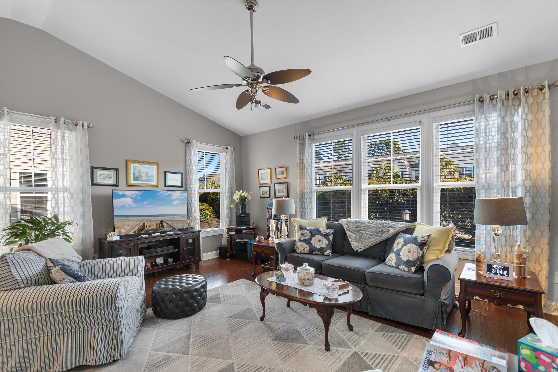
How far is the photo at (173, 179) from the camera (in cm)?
436.4
